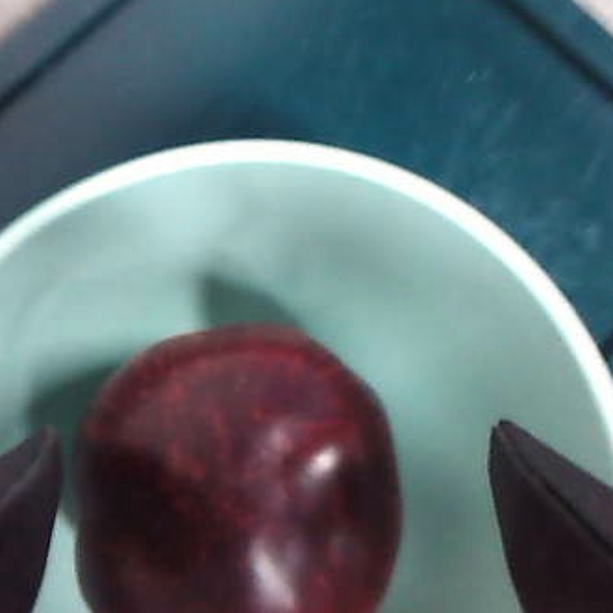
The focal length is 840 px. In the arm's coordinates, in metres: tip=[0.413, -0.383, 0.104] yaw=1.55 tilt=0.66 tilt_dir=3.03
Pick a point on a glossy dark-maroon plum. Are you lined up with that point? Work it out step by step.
Glossy dark-maroon plum: pixel (237, 499)
Where the gripper would land if lowered vertically: (281, 453)
Gap right in the picture ≈ -0.007 m
Gap up in the picture ≈ -0.007 m
Picture right, in the arm's axes = (cos(yaw), sin(yaw)) = (cos(1.55), sin(1.55)) = (0.021, 1.000)
Picture up, in the arm's axes = (-sin(yaw), cos(yaw)) = (-1.000, 0.021)
Move = gap right × picture right + gap up × picture up = -0.007 × (0.021, 1.000) + (-0.007) × (-1.000, 0.021) = (0.007, -0.007) m
New position = tip + move = (0.413, -0.383) + (0.007, -0.007) = (0.420, -0.390) m
Length of the move = √(0.007² + (-0.007)²) = 0.010 m
Lined up (within 0.02 m)? 0.010 < 0.02, so yes
